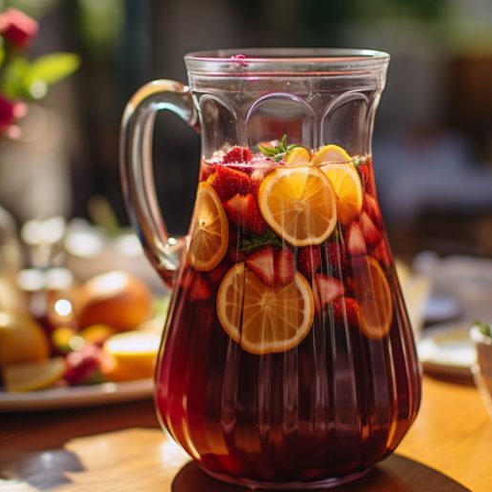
The fruit on platter located at 113,301 has a width of 6.6 centimetres.
The citrus slice in drink located at 264,311 has a width of 6.1 centimetres.
The range from the camera to the citrus slice in drink located at 264,311 is 91.2 centimetres.
